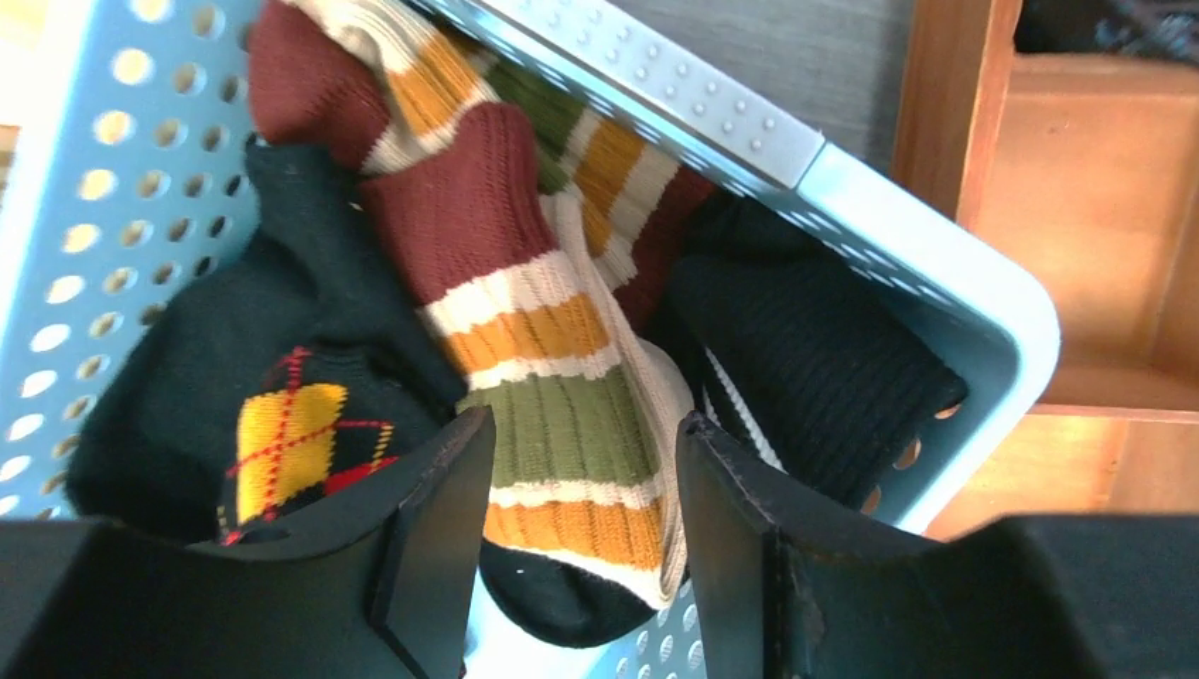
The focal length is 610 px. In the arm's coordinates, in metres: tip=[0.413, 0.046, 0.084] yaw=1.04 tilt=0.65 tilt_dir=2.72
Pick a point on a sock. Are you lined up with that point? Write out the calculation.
Sock: pixel (310, 289)
Going straight down, the gripper lands at: (582, 410)
Gap right in the picture ≈ -0.087 m
Gap up in the picture ≈ 0.026 m
Picture right, in the arm's axes = (cos(yaw), sin(yaw)) = (cos(1.04), sin(1.04)) = (0.506, 0.862)
Picture up, in the arm's axes = (-sin(yaw), cos(yaw)) = (-0.862, 0.506)
Move = gap right · picture right + gap up · picture up = -0.087 · (0.506, 0.862) + 0.026 · (-0.862, 0.506) = (-0.066, -0.062) m
Target = tip + move = (0.413, 0.046) + (-0.066, -0.062) = (0.347, -0.016) m
Length of the move = √((-0.066)² + (-0.062)²) = 0.091 m
Lined up (within 0.02 m)? 0.091 ≥ 0.02, so no
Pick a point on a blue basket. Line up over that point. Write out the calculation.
Blue basket: pixel (130, 204)
Going straight down, the gripper lands at: (582, 410)
Gap right in the picture ≈ -0.116 m
Gap up in the picture ≈ 0.052 m
Picture right, in the arm's axes = (cos(yaw), sin(yaw)) = (cos(1.04), sin(1.04)) = (0.506, 0.862)
Picture up, in the arm's axes = (-sin(yaw), cos(yaw)) = (-0.862, 0.506)
Move = gap right · picture right + gap up · picture up = -0.116 · (0.506, 0.862) + 0.052 · (-0.862, 0.506) = (-0.104, -0.074) m
Target = tip + move = (0.413, 0.046) + (-0.104, -0.074) = (0.309, -0.028) m
Length of the move = √((-0.104)² + (-0.074)²) = 0.128 m
Lined up before moving (within 0.02 m)? 0.128 ≥ 0.02, so no
